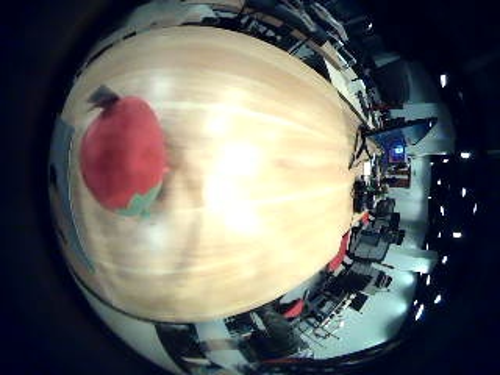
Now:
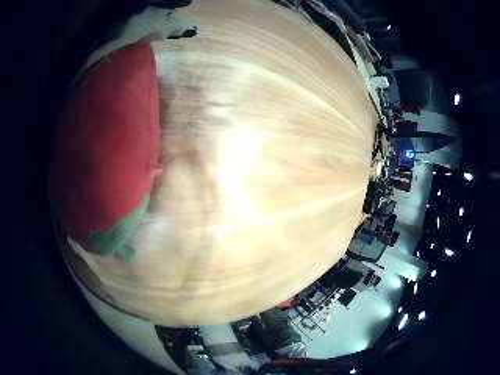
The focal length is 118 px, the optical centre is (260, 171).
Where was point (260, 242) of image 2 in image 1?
[236, 223]
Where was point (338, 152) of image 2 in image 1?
[298, 155]
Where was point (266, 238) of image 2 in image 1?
[241, 220]
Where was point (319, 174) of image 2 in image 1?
[280, 173]
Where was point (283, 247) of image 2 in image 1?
[258, 231]
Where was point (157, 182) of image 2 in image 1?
[170, 178]
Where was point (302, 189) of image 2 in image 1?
[266, 184]
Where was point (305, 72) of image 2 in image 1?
[262, 102]
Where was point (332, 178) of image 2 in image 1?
[295, 176]
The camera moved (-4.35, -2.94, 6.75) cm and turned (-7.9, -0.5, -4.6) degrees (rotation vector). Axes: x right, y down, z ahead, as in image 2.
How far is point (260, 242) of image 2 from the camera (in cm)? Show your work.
Match in image 1: (236, 223)
Lens distortion: too large to triangulate
Estimated depth ≈ 13.1 cm
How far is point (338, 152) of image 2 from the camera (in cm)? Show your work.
Match in image 1: (298, 155)
Lens distortion: too large to triangulate
Estimated depth ≈ 18.1 cm
